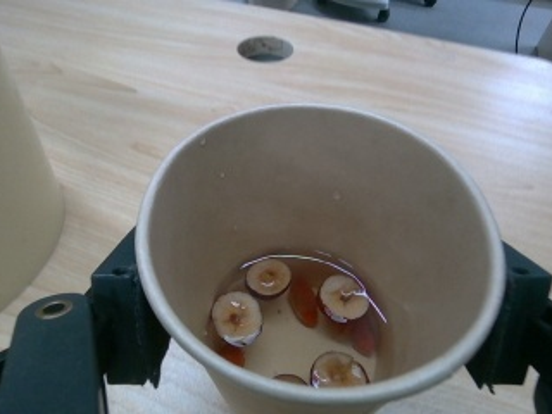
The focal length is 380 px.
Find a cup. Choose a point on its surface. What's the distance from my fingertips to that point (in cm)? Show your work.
Where the fingertips would meet: at (299, 228), depth ~ 11.2 cm
Cup: at (314, 176), depth ~ 11.3 cm
Forward = object depth - fingertip depth = 11.3 - 11.2 = 0.1 cm
Right of the fingertips ~ 0.5 cm
Down from the fingertips ~ -1.6 cm
Straight-line distance = sqrt(forward**2 + right**2 + down**2) = sqrt(0.1**2 + 0.5**2 + (-1.6)**2) = 1.7 cm
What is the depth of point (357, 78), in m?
0.30
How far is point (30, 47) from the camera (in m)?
0.33
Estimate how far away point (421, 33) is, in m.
1.71
